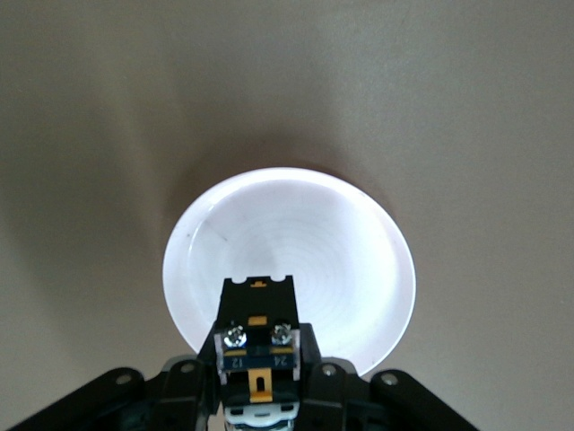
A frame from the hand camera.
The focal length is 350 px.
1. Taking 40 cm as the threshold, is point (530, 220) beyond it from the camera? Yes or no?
no
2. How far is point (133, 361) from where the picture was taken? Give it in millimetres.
approx. 308 mm
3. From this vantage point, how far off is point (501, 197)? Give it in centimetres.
approx. 23.4 cm
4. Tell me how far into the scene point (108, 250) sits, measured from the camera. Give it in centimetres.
approx. 27.4 cm
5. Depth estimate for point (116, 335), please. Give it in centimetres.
approx. 30.0 cm
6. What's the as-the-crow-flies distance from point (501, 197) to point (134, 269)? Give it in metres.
approx. 0.277 m
